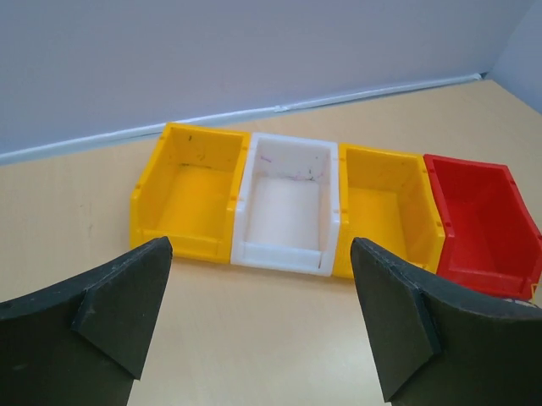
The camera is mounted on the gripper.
The red bin at (x=492, y=249) sideways from the fingers: how far?
Right by 310 mm
How far must I push the gripper forward so the fingertips line up with the red bin at (x=492, y=249)?
Around 158 mm
Left or right: where is the yellow bin at (x=183, y=200) relative to the jaws?
Left
How far would the fingers have to move in a straight line to touch the white bin at (x=289, y=207)?
Around 331 mm
how far forward must the claw go to be level with the yellow bin at (x=183, y=200)
Around 224 mm
